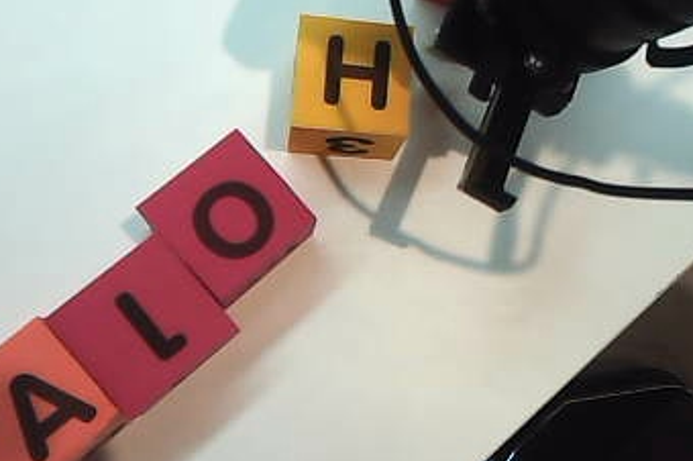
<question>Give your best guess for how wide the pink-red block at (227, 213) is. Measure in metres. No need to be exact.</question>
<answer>Best guess: 0.05m.</answer>
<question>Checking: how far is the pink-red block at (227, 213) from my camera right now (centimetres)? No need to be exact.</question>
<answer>Approximately 37cm.</answer>
